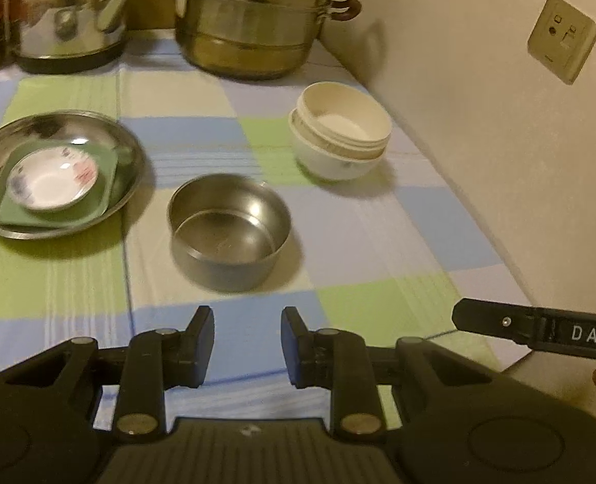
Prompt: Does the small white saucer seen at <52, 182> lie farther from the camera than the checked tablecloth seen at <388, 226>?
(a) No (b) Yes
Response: a

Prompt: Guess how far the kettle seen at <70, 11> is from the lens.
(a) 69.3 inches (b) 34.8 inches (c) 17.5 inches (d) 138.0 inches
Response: c

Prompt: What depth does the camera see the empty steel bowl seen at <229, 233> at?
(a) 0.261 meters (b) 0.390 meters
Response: b

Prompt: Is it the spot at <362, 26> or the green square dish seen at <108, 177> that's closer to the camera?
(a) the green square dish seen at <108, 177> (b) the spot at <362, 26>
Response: a

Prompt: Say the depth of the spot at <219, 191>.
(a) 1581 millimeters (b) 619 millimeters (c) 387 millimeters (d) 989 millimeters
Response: c

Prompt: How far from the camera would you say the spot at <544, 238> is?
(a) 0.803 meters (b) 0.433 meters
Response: b

